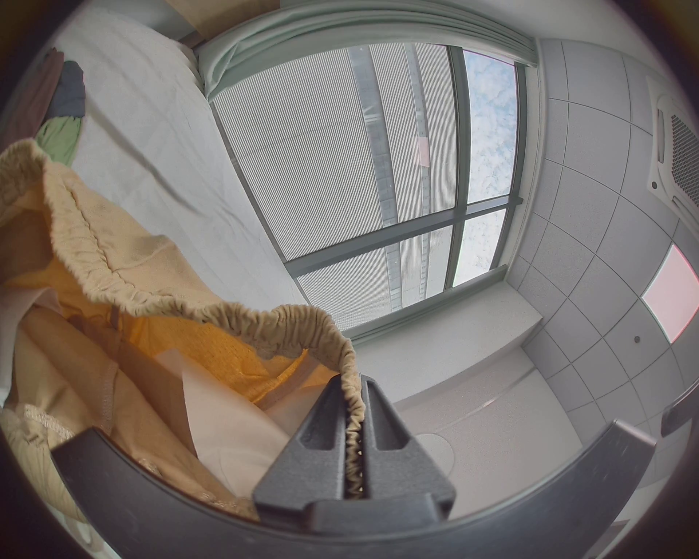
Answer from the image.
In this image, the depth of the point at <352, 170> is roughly one hundred fifteen centimetres.
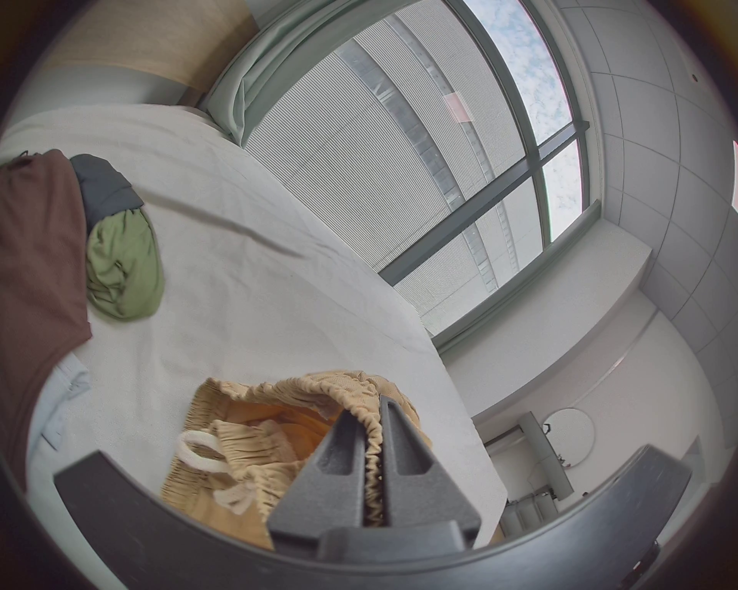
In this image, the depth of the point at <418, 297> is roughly one hundred sixty-eight centimetres.
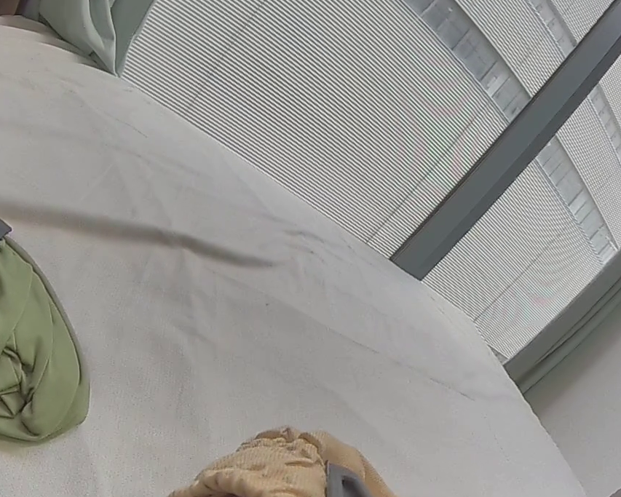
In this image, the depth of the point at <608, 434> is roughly one hundred forty centimetres.
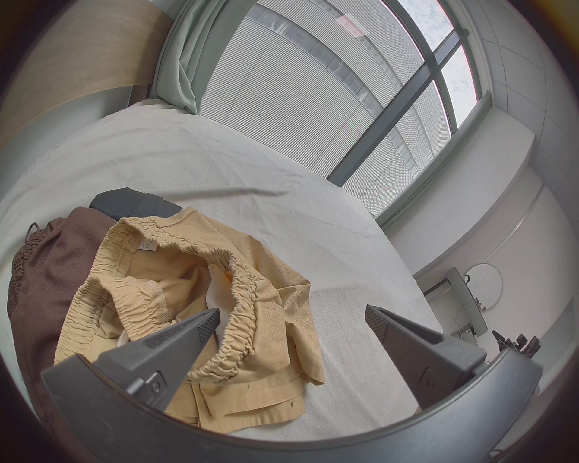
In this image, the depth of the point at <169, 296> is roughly eleven centimetres.
